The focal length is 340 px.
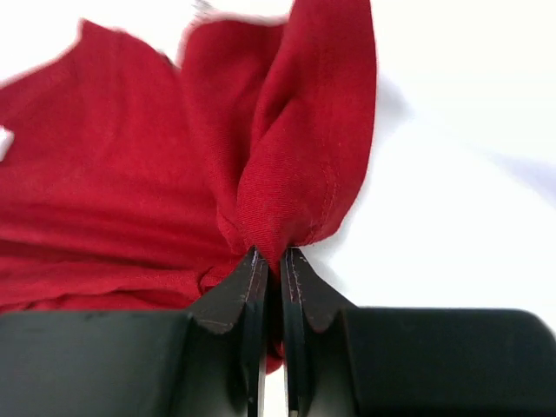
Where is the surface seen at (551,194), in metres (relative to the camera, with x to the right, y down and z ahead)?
(0.137, -0.006, 0.167)

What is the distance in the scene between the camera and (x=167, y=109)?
0.19m

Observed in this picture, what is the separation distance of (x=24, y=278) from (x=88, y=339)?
0.690ft

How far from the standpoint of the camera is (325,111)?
15.5 centimetres

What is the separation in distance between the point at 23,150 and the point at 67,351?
22.8 cm

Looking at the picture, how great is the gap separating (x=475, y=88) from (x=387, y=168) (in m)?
0.06

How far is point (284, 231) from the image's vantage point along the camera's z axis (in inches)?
4.69

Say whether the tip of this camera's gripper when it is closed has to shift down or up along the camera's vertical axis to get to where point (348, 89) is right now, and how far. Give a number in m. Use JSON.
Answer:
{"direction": "up", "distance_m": 0.074}

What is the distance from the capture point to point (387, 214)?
181 mm

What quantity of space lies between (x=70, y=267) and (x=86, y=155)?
0.07m

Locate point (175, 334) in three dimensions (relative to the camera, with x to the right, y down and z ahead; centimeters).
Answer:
(-1.0, 1.3, 3.6)

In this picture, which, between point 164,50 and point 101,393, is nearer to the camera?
point 101,393

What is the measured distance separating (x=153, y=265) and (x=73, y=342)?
161mm

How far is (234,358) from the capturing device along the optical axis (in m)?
0.06

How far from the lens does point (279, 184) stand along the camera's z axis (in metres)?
0.12

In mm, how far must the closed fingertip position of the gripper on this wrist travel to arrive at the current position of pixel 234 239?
24

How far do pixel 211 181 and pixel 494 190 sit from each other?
0.467 ft

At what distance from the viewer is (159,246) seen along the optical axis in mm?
184

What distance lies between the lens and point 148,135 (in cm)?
19.3

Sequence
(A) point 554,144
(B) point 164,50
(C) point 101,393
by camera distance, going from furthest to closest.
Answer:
(B) point 164,50, (A) point 554,144, (C) point 101,393

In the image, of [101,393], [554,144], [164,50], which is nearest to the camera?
[101,393]

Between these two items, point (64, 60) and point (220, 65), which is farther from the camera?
point (64, 60)

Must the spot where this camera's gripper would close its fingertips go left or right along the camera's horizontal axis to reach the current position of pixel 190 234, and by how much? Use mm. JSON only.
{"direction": "left", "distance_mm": 44}

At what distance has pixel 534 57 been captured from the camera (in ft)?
0.54

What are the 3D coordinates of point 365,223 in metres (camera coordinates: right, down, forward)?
(0.048, 0.009, 0.183)

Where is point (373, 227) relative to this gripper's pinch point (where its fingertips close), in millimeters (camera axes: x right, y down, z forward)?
(53, -10, 34)
